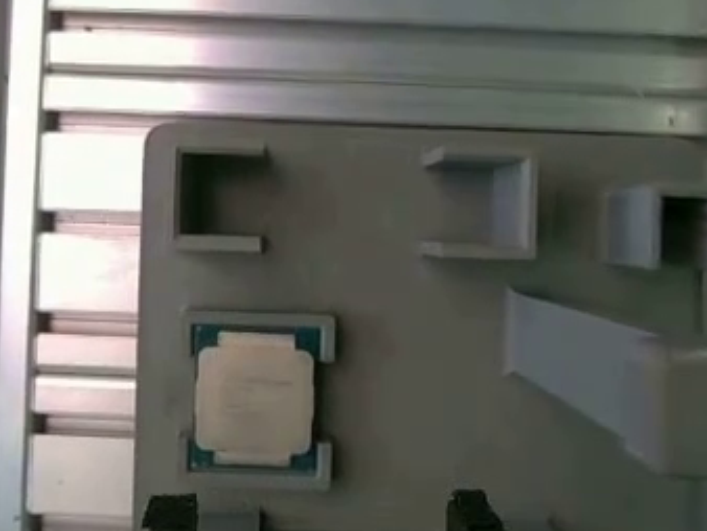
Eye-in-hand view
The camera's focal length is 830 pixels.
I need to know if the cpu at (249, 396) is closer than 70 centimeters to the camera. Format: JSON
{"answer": true}

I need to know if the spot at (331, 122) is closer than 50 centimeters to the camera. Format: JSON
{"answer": true}

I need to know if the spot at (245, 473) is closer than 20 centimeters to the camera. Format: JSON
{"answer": false}

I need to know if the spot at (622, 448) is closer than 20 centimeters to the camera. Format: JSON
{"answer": false}

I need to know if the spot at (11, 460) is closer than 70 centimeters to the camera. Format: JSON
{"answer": true}

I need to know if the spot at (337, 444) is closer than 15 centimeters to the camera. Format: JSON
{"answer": false}

